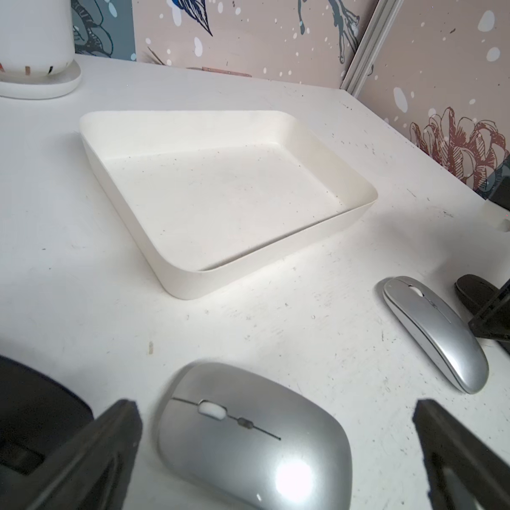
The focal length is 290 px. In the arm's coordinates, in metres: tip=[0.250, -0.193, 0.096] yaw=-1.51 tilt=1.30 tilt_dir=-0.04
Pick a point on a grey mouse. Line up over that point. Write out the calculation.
Grey mouse: at (247, 440)
Spot straight below the gripper: (232, 462)
Offset right in the image ≈ 0.007 m
Offset up in the image ≈ 0.010 m
Image right, in the arm's axes = (cos(yaw), sin(yaw)) = (cos(-1.51), sin(-1.51)) = (0.061, -0.998)
Image up, in the arm's axes = (-sin(yaw), cos(yaw)) = (0.998, 0.061)
Move = offset right × image right + offset up × image up = 0.007 × (0.061, -0.998) + 0.010 × (0.998, 0.061) = (0.010, -0.006) m
New position = tip + move = (0.250, -0.193) + (0.010, -0.006) = (0.260, -0.199) m
Distance to move = √(0.010² + (-0.006)²) = 0.012 m
Lined up before the move (within 0.02 m)? 0.012 < 0.02, so yes
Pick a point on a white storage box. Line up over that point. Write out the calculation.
White storage box: at (228, 188)
Spot straight below the gripper: (232, 462)
Offset right in the image ≈ -0.030 m
Offset up in the image ≈ 0.232 m
Image right, in the arm's axes = (cos(yaw), sin(yaw)) = (cos(-1.51), sin(-1.51)) = (0.061, -0.998)
Image up, in the arm's axes = (-sin(yaw), cos(yaw)) = (0.998, 0.061)
Move = offset right × image right + offset up × image up = -0.030 × (0.061, -0.998) + 0.232 × (0.998, 0.061) = (0.230, 0.044) m
New position = tip + move = (0.250, -0.193) + (0.230, 0.044) = (0.480, -0.149) m
Distance to move = √(0.230² + 0.044²) = 0.234 m
Lined up before the move (within 0.02 m)? 0.234 ≥ 0.02, so no
